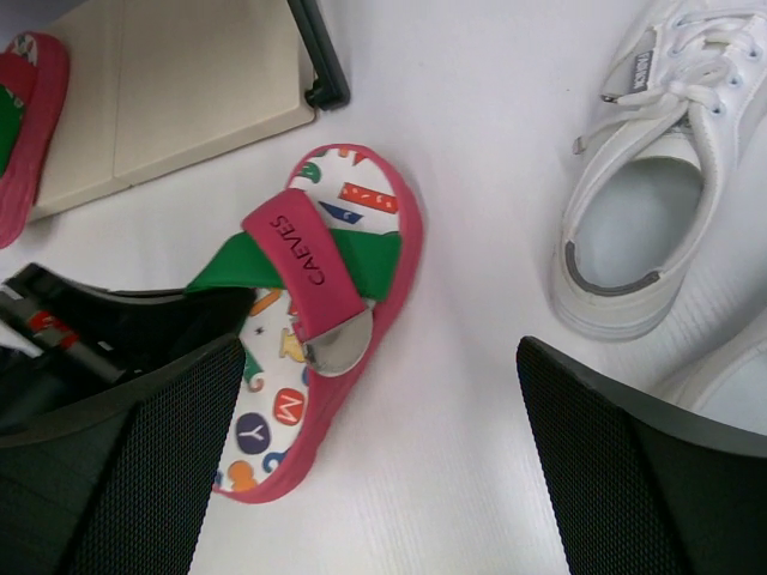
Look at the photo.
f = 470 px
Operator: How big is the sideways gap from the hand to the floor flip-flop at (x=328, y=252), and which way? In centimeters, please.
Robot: Probably 3 cm left.
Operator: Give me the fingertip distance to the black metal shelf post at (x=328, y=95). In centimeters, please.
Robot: About 29 cm from the black metal shelf post at (x=328, y=95).
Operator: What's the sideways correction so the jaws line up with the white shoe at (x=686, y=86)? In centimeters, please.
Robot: My estimate is 14 cm right.
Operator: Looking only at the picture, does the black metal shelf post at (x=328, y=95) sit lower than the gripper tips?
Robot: No.
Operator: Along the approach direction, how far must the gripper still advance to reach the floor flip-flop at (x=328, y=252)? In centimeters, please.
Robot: About 11 cm along the axis.
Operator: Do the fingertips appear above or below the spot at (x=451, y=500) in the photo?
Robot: The fingertips appear above the spot at (x=451, y=500) in the photo.
